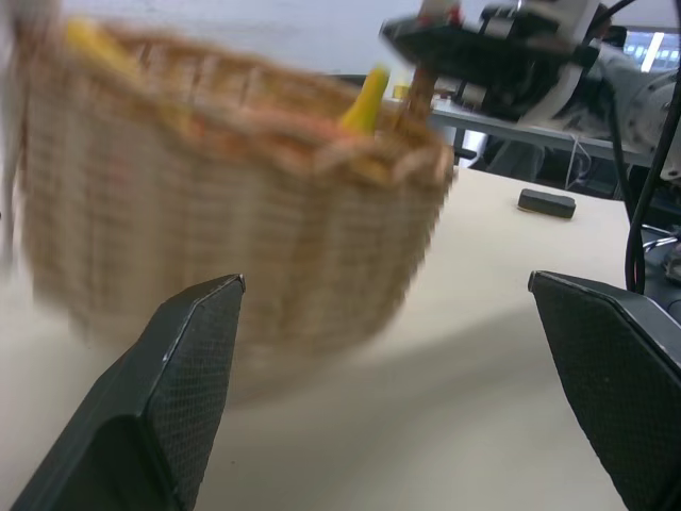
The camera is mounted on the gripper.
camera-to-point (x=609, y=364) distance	2.8 in
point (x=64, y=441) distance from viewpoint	2.1 in
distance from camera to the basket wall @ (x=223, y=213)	5.5 in
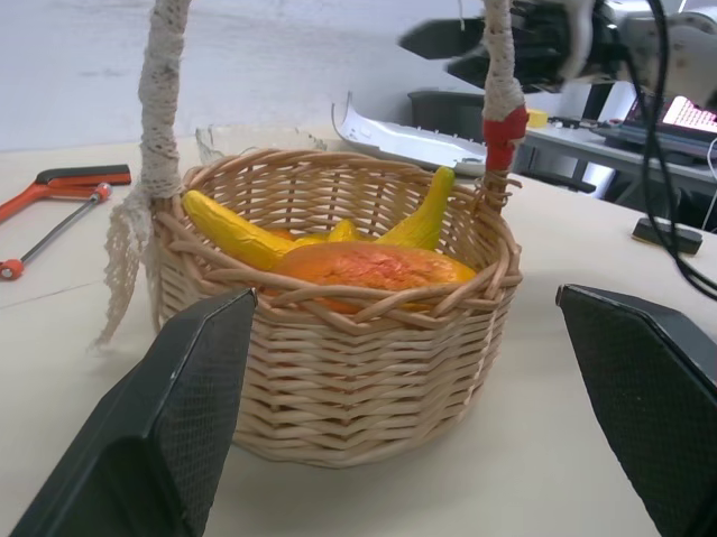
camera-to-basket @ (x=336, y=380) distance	6.8 in
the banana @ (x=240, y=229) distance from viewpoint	8.2 in
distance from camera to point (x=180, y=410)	2.4 in
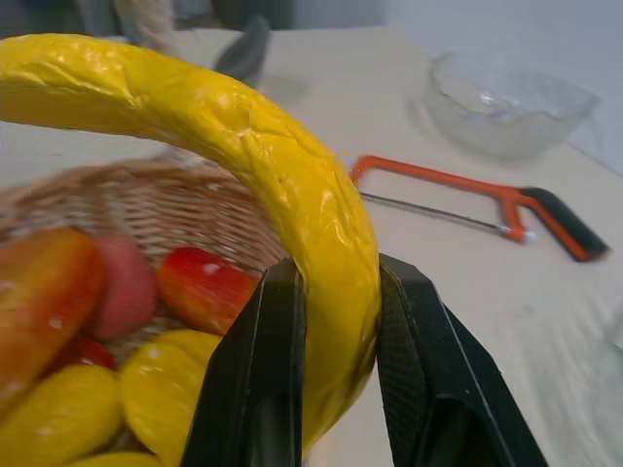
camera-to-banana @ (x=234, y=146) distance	3.4 in
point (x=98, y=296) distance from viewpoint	8.0 in
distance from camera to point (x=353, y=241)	3.2 in
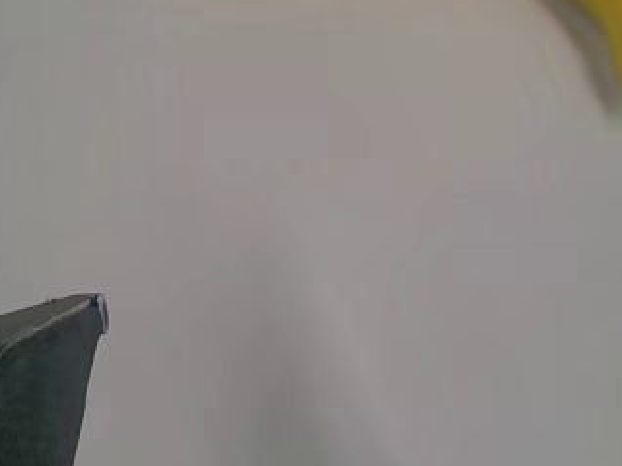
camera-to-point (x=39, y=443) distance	3.1 in
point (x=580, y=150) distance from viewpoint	8.3 in
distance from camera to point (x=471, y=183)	7.8 in
